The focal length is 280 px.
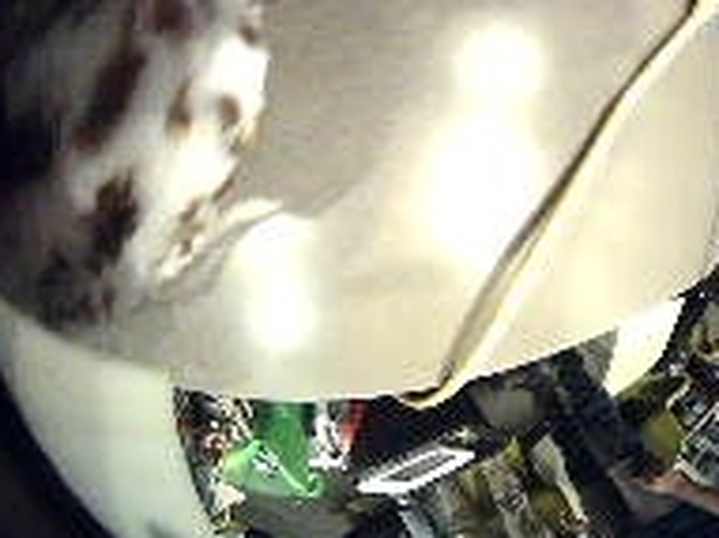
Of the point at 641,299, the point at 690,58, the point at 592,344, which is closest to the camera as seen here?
the point at 690,58

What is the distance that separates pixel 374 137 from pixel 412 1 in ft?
0.131

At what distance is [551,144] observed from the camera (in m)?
0.074

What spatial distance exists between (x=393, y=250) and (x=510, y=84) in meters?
0.065

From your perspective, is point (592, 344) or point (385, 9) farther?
point (592, 344)

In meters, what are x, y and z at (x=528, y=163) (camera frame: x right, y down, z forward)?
(0.055, -0.033, 0.078)

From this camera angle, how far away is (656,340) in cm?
85.4

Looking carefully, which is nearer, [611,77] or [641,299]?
[611,77]

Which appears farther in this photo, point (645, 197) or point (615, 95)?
point (645, 197)

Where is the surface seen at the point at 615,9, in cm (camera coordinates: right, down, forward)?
(8.8, -9.1, 4.2)

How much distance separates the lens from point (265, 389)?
0.413 feet

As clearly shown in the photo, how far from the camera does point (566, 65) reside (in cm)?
5.8

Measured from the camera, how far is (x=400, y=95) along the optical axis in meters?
0.067

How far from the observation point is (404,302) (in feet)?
0.341

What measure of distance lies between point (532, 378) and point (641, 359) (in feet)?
1.731

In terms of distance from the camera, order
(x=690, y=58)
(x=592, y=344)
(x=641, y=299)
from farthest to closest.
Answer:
(x=592, y=344), (x=641, y=299), (x=690, y=58)

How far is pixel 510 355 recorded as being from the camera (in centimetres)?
12.9

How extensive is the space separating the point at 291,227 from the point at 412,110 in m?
0.049

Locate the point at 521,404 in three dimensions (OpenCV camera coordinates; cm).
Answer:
(80.9, 83.3, 142.8)

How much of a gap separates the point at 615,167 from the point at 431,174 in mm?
84

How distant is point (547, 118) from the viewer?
6.9cm

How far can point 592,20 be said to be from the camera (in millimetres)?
47

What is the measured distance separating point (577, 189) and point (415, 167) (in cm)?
6.1
